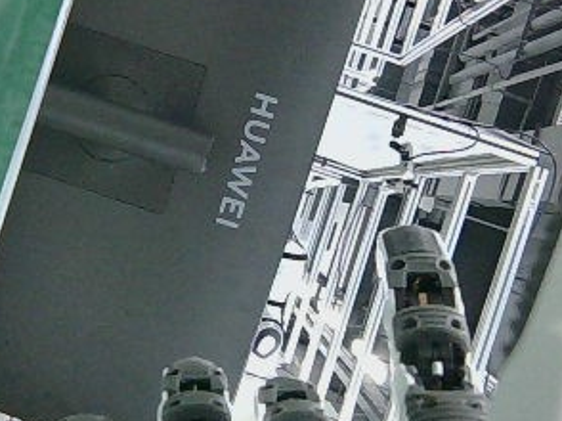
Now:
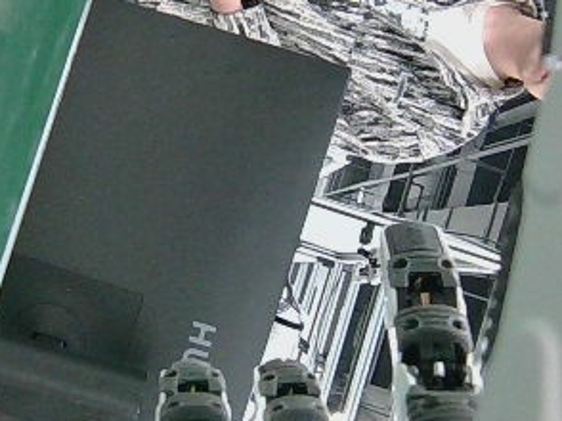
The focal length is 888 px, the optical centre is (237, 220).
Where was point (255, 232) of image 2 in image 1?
[315, 2]
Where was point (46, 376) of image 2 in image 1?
[114, 125]
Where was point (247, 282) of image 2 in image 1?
[307, 52]
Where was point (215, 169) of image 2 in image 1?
out of view
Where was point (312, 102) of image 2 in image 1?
out of view
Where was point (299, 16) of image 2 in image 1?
out of view
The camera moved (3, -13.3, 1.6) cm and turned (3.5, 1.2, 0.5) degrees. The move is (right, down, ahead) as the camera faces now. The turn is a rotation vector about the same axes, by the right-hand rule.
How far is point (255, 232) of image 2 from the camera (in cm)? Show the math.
Match in image 1: (315, 2)
Lens distortion: small
With the camera's turn undone = (315, 2) rotated by (-3.5, -1.2, -0.5) degrees = (294, 58)
Parallax in y = 58 - 232 = -174 px
Pixels from centre = 58 - 220 = -162 px
Depth = (focal length * move down - pixels from centre * move ahead) / parallax = (888 * (-13.3) - (-162) * 1.6) / (-174) = (-11810.4 - (-259.2)) / (-174) = -11551.2 / (-174) = 66.4 cm
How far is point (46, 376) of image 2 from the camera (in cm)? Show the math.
Match in image 1: (114, 125)
Lens distortion: small
With the camera's turn undone = (114, 125) rotated by (-3.5, -1.2, -0.5) degrees = (95, 181)
Parallax in y = 181 - 376 = -195 px
Pixels from centre = 181 - 220 = -39 px
Depth = (focal length * move down - pixels from centre * move ahead) / parallax = (888 * (-13.3) - (-39) * 1.6) / (-195) = (-11810.4 - (-62.4)) / (-195) = -11748 / (-195) = 60.2 cm
